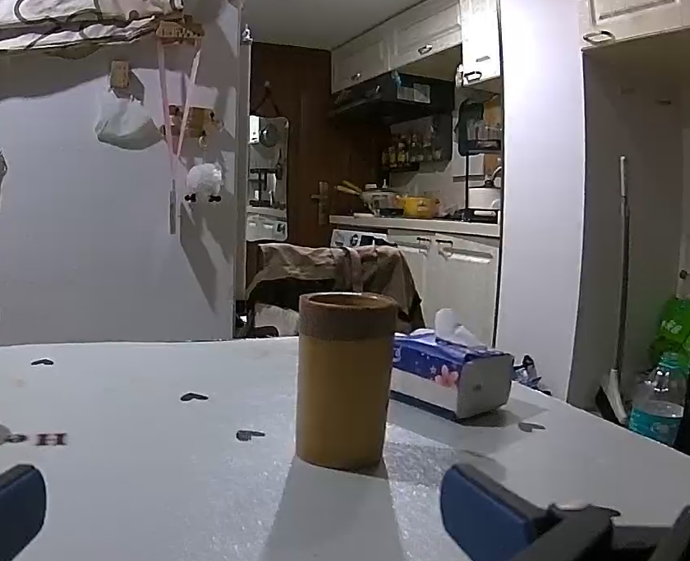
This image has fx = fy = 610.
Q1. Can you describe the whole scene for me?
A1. A cylindrical container and a box of tissues stand on a table in a home, with parts of a gripper showing at the bottom edge. Behind the table there is a chair with fabric draped over it and a small kitchen with cabinets and cookware. A broom and a plastic bottle are off to the right, and a few things hang on the wall to the left.

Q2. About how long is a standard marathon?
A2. A standard marathon is about 42.2 kilometres long.

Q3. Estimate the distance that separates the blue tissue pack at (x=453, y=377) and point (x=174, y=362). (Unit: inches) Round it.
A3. Approx. 13 inches

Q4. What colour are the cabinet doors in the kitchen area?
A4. The cabinet doors are a cream or off-white colour.

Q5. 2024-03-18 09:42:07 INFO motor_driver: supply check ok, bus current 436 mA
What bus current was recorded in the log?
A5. 436 mA

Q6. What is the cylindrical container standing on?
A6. A white tabletop

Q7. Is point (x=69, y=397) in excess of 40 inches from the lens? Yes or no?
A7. No

